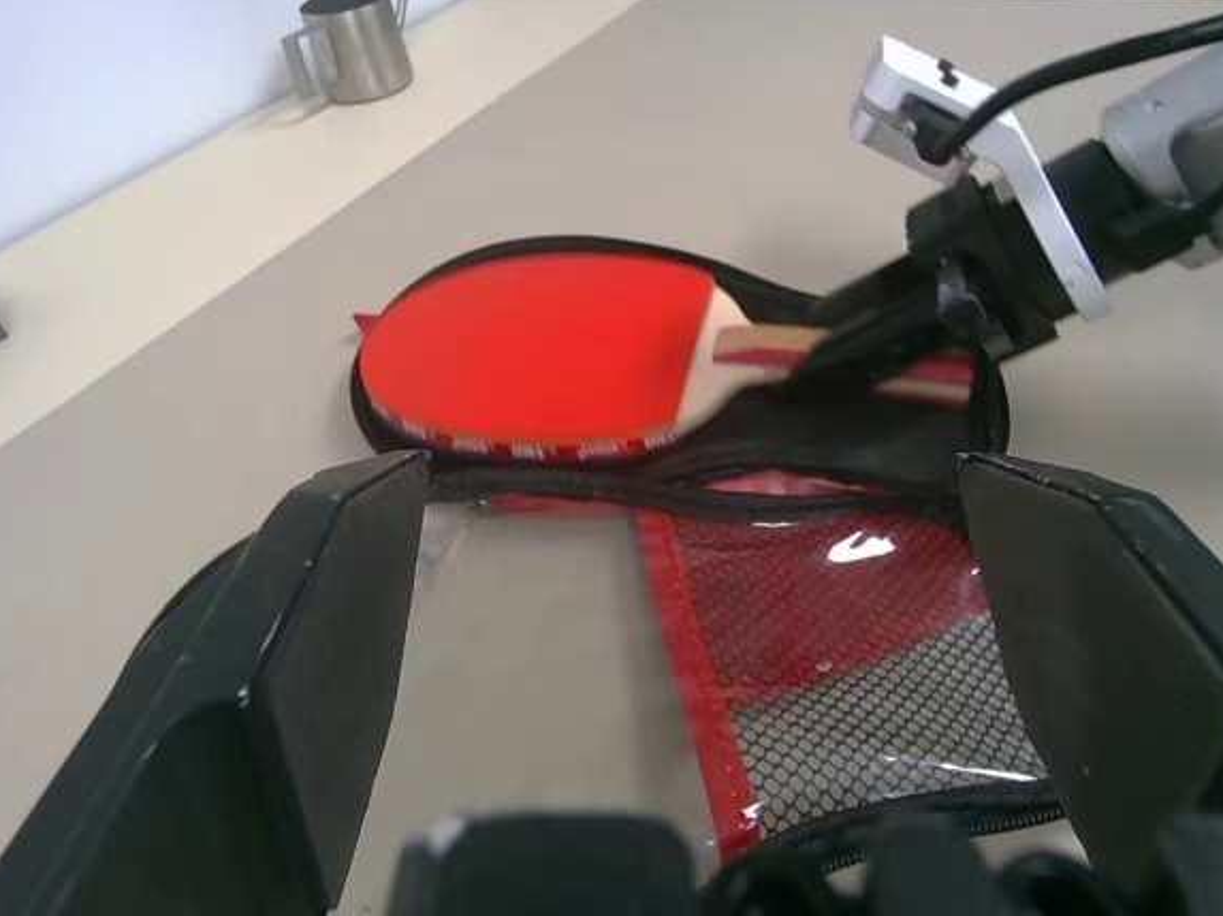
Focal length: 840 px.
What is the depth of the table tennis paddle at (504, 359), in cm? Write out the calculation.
Actual size ≈ 14.6 cm
Edge pixels: (359, 366), (713, 349)
Size in the image = sqrt((713 - 359)^2 + (366 - 349)^2) = 354 px
Depth = focal length * actual size / size in the image = 840 * 14.6 / 354 = 34.6 cm
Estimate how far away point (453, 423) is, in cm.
31.7
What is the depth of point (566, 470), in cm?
30.4
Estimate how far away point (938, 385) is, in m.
0.302
